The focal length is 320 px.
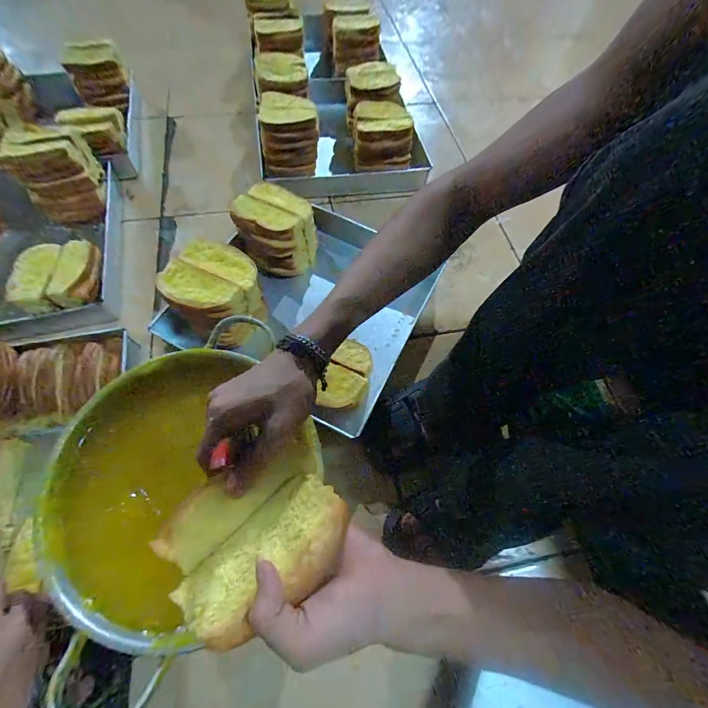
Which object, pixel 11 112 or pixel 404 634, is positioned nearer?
pixel 404 634

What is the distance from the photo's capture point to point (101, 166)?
27.95 inches

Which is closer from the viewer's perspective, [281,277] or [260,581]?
[260,581]

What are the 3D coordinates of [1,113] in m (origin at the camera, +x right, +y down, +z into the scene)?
(-0.904, -0.615, 0.807)

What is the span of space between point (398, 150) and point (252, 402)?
2.526 feet

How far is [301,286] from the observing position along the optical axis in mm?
694

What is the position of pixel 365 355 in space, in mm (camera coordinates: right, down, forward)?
(18, 3, 555)

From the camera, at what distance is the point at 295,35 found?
0.933m

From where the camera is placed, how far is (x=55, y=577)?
11.36 inches

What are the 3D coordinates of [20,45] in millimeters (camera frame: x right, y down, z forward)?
(-1321, -1217, 1253)

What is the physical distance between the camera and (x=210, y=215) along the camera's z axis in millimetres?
763

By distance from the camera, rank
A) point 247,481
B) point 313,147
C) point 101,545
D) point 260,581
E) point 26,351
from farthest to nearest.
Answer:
point 313,147 > point 26,351 > point 101,545 > point 247,481 > point 260,581

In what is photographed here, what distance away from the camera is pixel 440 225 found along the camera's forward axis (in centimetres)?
32.5

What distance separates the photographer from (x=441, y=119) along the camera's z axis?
1015 mm

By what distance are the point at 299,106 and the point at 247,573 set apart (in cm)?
86.7

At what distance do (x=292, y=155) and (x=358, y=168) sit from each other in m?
0.156

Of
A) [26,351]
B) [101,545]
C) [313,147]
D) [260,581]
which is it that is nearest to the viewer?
[260,581]

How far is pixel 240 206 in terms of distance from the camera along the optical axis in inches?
23.33

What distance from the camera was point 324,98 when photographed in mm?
906

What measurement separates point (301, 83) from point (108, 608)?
3.416 feet

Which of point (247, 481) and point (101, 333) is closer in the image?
point (247, 481)

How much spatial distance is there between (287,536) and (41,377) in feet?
1.750

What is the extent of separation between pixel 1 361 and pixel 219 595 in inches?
21.34
